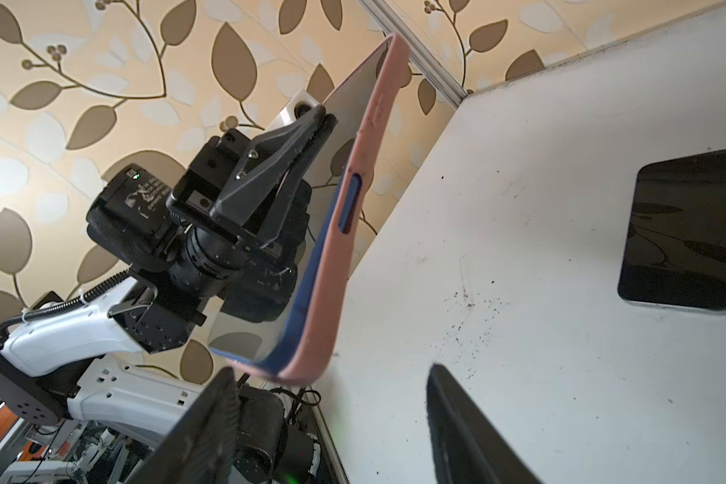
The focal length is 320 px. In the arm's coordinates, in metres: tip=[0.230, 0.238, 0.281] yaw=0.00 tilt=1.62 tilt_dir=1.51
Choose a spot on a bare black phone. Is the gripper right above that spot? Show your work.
Bare black phone: pixel (681, 228)
Spot straight below the gripper: (328, 384)
Error right in the picture ≈ 0.176 m
Error up in the picture ≈ 0.183 m
Picture right, in the arm's axes = (cos(yaw), sin(yaw)) = (cos(0.00), sin(0.00)) = (1.000, 0.000)
Picture up, in the arm's axes = (-sin(yaw), cos(yaw)) = (0.000, 1.000)
Move = error right × picture right + error up × picture up = 0.176 × (1.000, 0.000) + 0.183 × (0.000, 1.000) = (0.176, 0.183) m
New position = tip + move = (0.230, 0.238) + (0.176, 0.183) = (0.406, 0.421) m
Length of the move = √(0.176² + 0.183²) = 0.254 m
Lined up (within 0.02 m)? 0.254 ≥ 0.02, so no
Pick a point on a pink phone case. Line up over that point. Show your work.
Pink phone case: pixel (366, 173)
Spot straight below the gripper: (328, 384)
Error right in the picture ≈ 0.046 m
Error up in the picture ≈ 0.035 m
Picture right, in the arm's axes = (cos(yaw), sin(yaw)) = (cos(0.00), sin(0.00)) = (1.000, 0.000)
Picture up, in the arm's axes = (-sin(yaw), cos(yaw)) = (0.000, 1.000)
Move = error right × picture right + error up × picture up = 0.046 × (1.000, 0.000) + 0.035 × (0.000, 1.000) = (0.046, 0.035) m
New position = tip + move = (0.230, 0.238) + (0.046, 0.035) = (0.276, 0.273) m
Length of the move = √(0.046² + 0.035²) = 0.058 m
Already lined up (within 0.02 m)? 0.058 ≥ 0.02, so no
